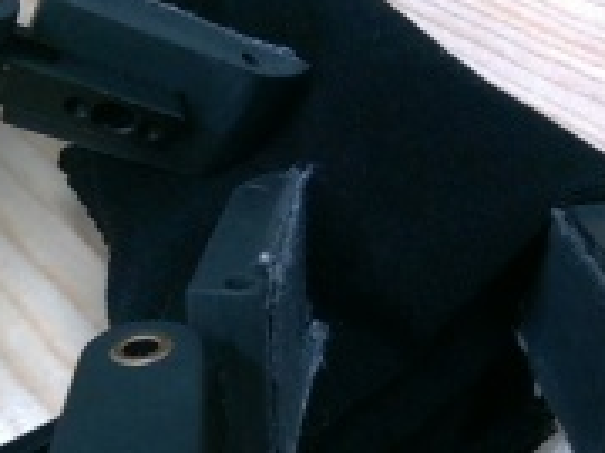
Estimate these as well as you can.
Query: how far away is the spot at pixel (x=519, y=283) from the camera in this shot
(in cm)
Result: Approximately 9.2 centimeters
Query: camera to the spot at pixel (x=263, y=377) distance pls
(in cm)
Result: Approximately 7.1 centimeters
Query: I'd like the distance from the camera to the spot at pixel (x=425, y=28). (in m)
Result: Approximately 0.161 meters
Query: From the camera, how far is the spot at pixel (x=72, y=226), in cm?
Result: Approximately 14.6 centimeters
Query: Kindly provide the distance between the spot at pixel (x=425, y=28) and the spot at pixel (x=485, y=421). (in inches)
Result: Approximately 3.8 inches
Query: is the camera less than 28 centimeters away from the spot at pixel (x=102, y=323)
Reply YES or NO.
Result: YES
